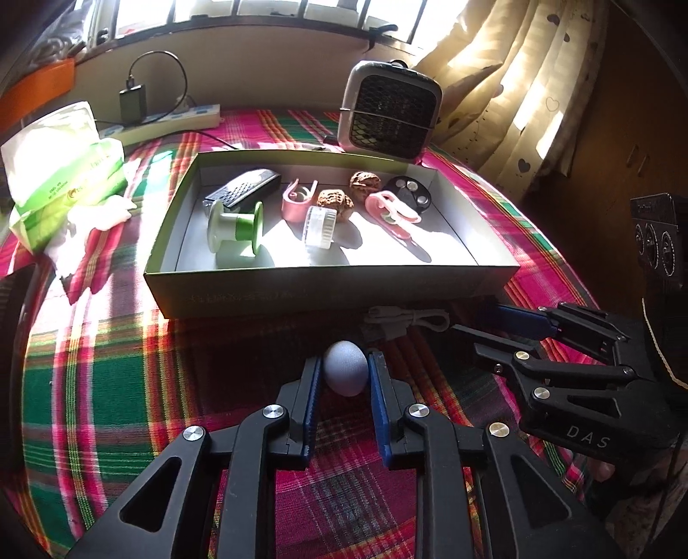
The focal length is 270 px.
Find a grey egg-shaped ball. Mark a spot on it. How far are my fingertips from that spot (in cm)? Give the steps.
Where the fingertips would meet: pixel (343, 361), depth ≈ 13.1 cm
Grey egg-shaped ball: pixel (345, 363), depth ≈ 10.8 cm
Ahead = object depth - fingertip depth = 10.8 - 13.1 = -2.3 cm
Right of the fingertips ≈ 0.1 cm
Down from the fingertips ≈ -0.5 cm
Total distance = √(ahead² + right² + down²) = √((-2.3)² + 0.1² + (-0.5)²) = 2.4 cm
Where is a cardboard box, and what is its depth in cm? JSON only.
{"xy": [455, 257], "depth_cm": 21.0}
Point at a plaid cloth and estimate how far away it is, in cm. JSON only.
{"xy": [352, 505], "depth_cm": 8.8}
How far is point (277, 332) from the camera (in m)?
0.14
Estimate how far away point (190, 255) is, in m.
0.15
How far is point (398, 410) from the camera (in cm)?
7.8
